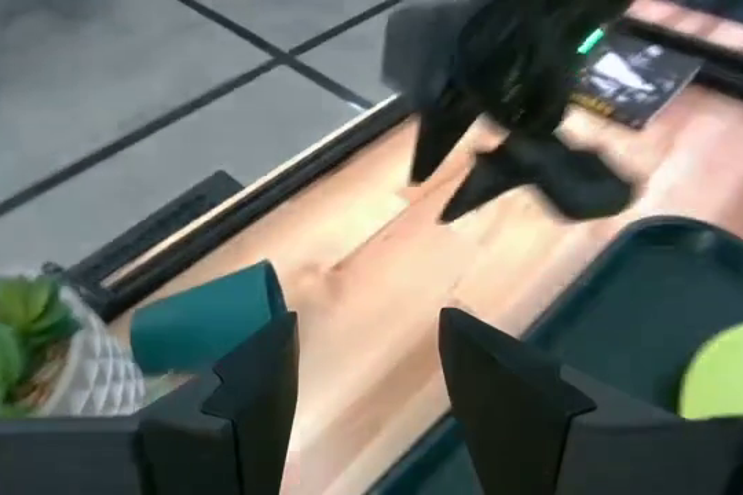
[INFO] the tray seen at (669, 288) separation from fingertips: 40.3 cm
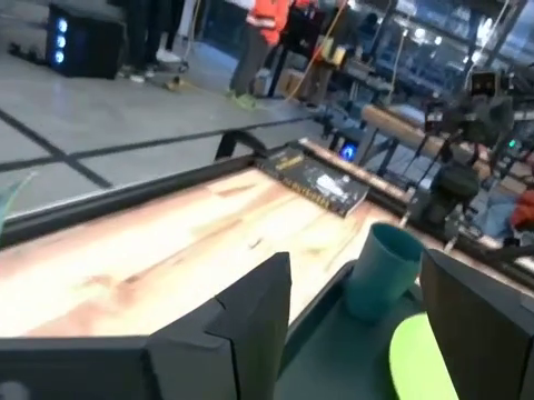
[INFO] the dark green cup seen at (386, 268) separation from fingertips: 29.8 cm
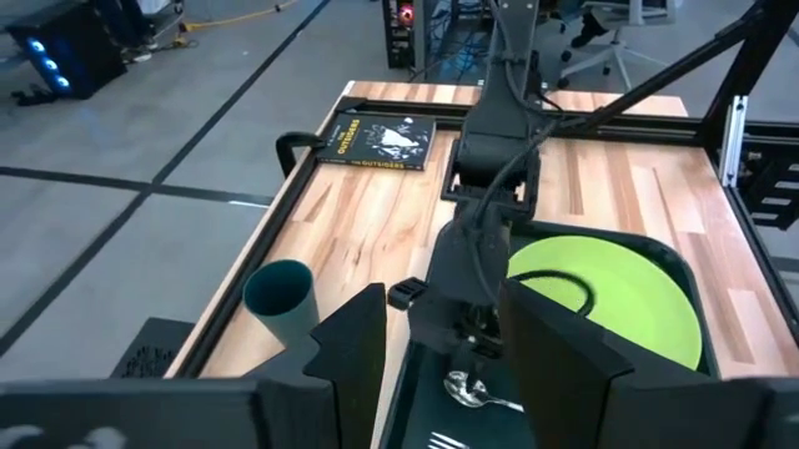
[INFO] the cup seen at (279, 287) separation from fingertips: 43.6 cm
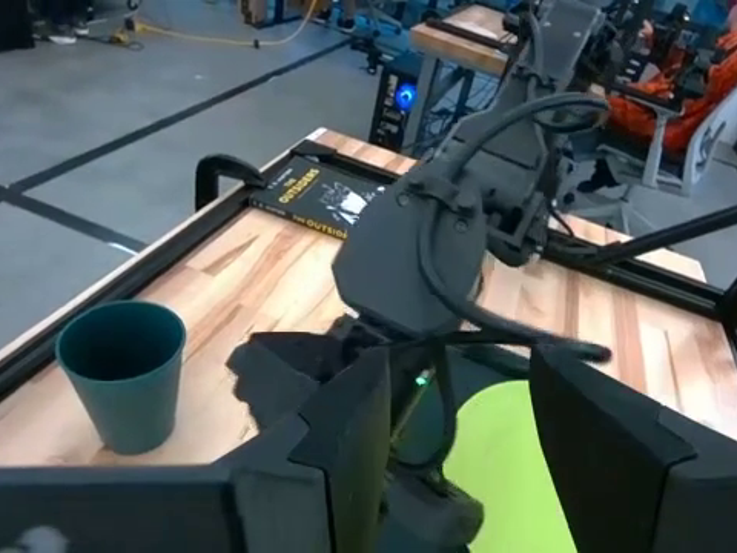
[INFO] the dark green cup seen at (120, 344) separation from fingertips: 37.1 cm
